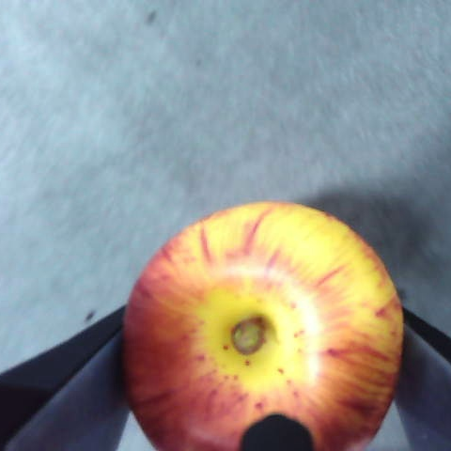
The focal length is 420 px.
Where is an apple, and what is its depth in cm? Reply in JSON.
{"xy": [265, 312], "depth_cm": 9.4}
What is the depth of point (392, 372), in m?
0.096
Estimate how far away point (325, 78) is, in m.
0.157
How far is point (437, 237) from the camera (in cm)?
14.9
